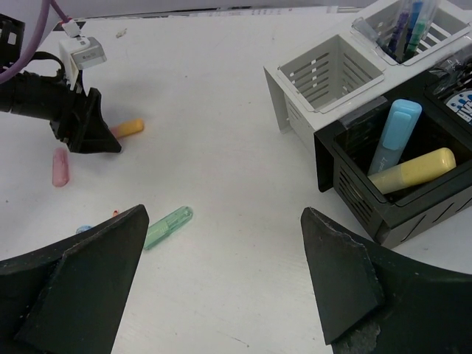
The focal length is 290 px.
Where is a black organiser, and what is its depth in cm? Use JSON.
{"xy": [399, 215], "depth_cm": 21.5}
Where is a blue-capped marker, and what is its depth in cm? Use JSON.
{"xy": [405, 112], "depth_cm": 24.1}
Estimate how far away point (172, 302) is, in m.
0.368
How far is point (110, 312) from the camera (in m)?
0.107
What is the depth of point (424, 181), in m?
0.249
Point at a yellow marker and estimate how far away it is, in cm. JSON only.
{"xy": [430, 166], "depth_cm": 23.6}
